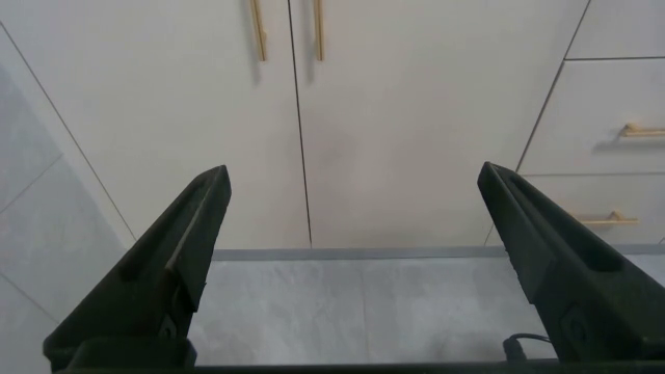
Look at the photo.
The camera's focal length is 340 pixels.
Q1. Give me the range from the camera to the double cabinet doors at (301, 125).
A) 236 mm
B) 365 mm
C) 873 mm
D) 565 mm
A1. D

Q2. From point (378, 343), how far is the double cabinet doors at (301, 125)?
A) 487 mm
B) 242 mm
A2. A

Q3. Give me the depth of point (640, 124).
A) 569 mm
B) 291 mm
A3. A

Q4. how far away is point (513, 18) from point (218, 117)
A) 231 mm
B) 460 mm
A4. B

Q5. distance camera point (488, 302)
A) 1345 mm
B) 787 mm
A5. B

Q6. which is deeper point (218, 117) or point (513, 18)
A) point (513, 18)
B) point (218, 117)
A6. B

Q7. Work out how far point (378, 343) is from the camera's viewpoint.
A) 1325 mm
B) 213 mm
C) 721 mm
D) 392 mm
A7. C

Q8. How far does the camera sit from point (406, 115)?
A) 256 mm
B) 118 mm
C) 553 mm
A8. C

